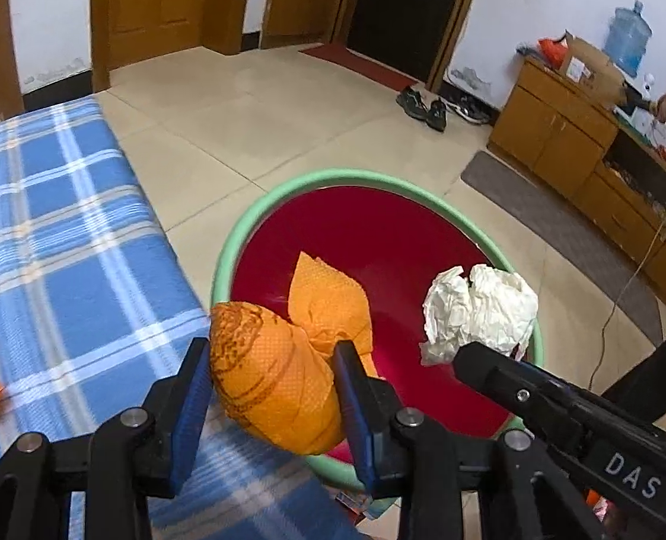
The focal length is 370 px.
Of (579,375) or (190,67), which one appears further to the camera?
(190,67)

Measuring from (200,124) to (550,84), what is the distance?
1.64 metres

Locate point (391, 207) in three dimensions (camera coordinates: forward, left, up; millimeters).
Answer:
(316, -52, 54)

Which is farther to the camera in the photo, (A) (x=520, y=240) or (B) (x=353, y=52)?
(B) (x=353, y=52)

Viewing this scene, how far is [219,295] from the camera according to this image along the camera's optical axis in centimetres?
20.9

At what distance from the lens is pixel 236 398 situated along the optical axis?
0.10 meters

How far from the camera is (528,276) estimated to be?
1.20m

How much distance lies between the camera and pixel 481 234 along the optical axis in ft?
0.98

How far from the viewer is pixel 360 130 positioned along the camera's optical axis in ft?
5.03

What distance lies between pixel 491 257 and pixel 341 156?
113.7 centimetres

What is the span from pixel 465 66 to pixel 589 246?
1.39 m

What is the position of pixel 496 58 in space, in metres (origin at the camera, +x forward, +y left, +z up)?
(1.884, -1.103, 1.318)

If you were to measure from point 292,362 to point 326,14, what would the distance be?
9.407 feet

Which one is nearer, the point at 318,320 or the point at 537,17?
the point at 318,320

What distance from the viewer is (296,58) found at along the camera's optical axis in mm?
2019

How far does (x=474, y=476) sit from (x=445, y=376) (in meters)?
0.29

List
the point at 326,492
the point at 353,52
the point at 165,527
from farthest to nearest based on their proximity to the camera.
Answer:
the point at 353,52 > the point at 326,492 > the point at 165,527

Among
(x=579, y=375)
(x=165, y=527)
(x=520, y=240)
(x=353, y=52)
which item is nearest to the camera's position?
(x=165, y=527)

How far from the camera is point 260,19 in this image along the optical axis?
1.83m

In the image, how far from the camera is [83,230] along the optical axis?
172mm

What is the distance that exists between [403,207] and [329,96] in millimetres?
1625

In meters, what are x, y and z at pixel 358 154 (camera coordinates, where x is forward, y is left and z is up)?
(1.384, -0.108, 0.450)

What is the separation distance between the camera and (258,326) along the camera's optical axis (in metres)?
0.11
